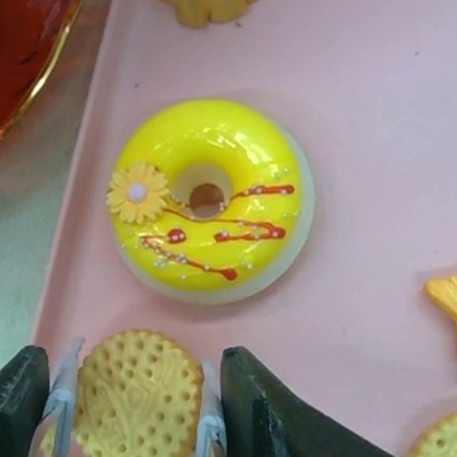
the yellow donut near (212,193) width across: 6 cm
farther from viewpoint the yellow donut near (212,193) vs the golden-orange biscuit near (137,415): the yellow donut
